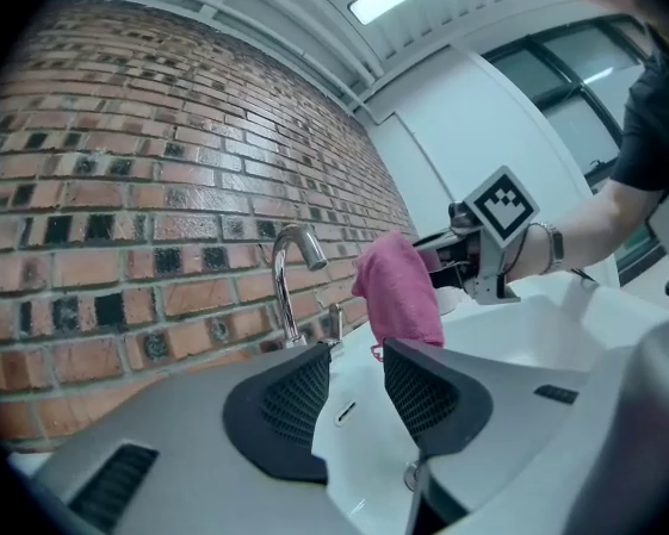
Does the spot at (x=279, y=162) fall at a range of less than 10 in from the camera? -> Nope
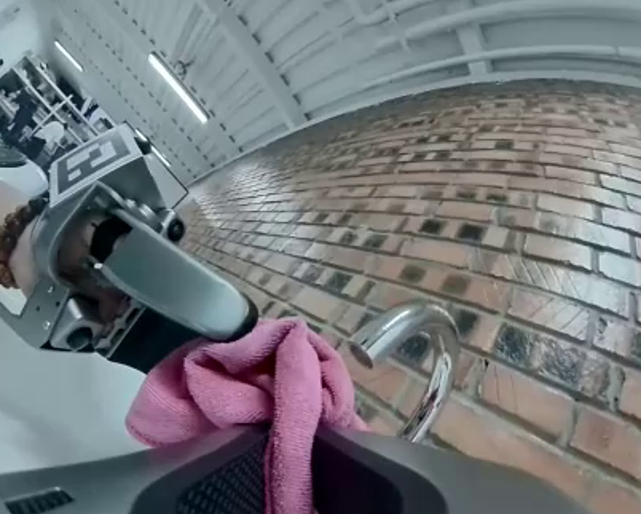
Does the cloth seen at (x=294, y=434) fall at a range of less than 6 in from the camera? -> Yep
